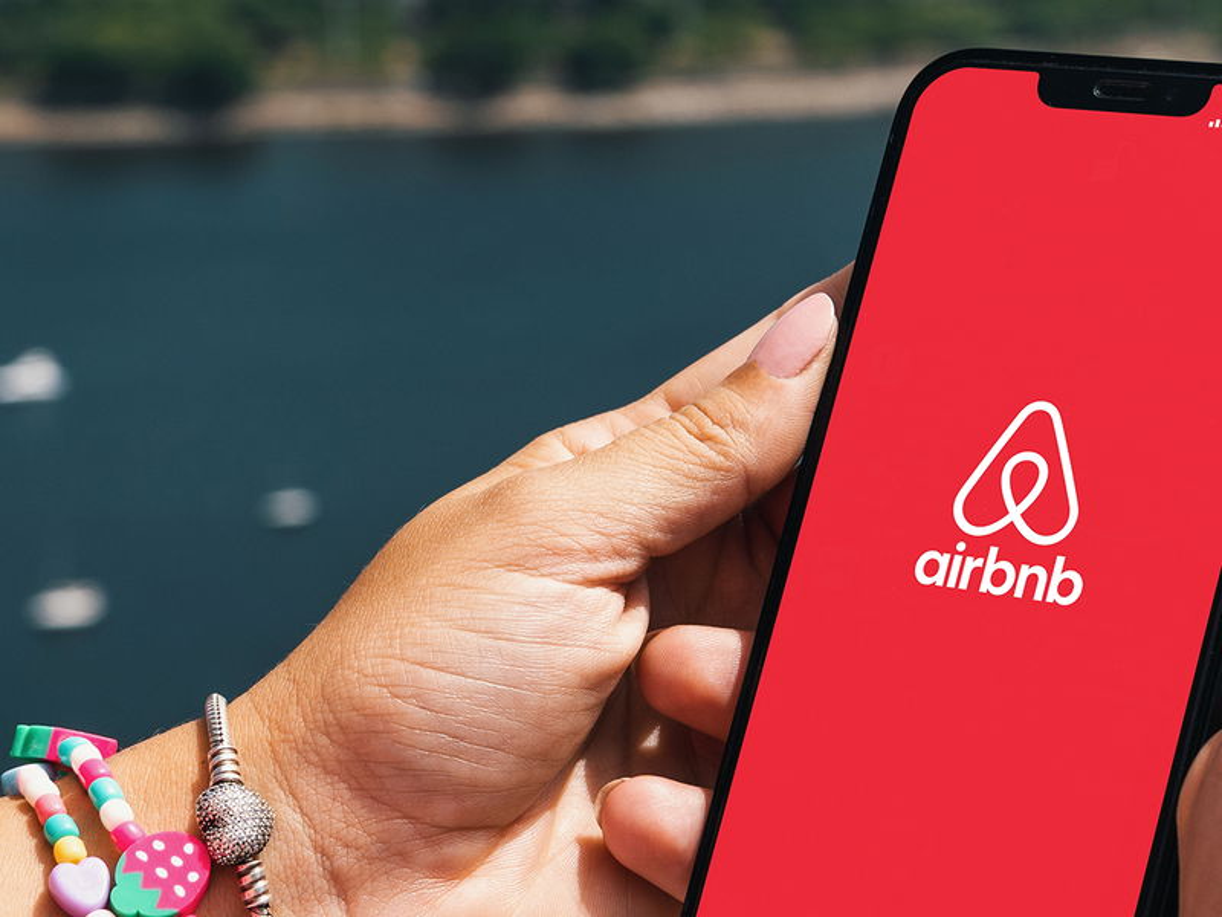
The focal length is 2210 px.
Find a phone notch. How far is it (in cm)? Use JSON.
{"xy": [1125, 90], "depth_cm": 31.9}
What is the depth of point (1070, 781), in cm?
29.7
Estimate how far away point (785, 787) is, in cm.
30.8
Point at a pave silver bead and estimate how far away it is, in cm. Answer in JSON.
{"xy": [234, 823], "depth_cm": 32.0}
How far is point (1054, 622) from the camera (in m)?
0.303
